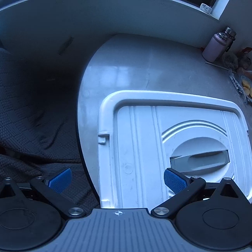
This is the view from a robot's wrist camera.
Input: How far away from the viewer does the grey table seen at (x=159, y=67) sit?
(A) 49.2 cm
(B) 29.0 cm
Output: A
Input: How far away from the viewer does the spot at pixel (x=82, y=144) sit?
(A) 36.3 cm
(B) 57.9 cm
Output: A
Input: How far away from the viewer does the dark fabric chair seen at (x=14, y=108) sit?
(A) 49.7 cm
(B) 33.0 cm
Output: A
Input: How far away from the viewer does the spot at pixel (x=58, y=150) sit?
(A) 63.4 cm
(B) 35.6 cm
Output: A
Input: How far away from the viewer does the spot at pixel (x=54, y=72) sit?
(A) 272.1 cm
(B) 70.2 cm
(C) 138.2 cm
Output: B
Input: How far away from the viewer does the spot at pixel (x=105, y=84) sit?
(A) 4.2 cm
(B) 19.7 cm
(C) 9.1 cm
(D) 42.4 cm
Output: D
